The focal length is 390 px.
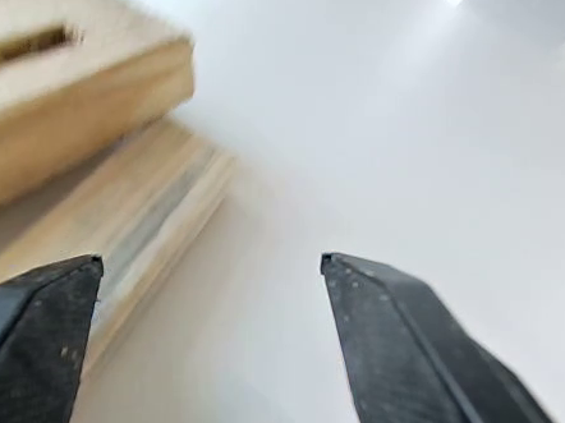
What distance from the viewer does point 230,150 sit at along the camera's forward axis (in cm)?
17.5

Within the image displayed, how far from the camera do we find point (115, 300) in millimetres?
105

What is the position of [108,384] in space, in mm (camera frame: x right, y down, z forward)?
(-49, 48, 100)

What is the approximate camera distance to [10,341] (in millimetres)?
54

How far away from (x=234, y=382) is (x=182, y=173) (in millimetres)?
76

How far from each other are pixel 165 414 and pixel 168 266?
0.147 feet

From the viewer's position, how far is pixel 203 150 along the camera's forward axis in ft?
0.503

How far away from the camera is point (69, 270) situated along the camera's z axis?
78 mm

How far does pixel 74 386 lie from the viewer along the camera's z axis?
0.075m

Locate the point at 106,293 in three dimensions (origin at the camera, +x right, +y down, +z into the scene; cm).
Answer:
(-5.1, 2.4, 10.6)

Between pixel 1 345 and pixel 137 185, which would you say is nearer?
pixel 1 345

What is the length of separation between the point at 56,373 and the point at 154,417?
0.137ft

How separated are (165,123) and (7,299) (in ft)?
0.355

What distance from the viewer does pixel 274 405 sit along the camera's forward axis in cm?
11.4

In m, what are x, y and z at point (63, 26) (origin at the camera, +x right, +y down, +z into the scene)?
(-0.080, -0.068, 0.137)

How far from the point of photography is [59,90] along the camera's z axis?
11.2cm

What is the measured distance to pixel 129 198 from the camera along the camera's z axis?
0.420 ft

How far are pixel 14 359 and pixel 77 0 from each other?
14.8cm

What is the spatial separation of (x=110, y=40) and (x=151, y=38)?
0.015 m
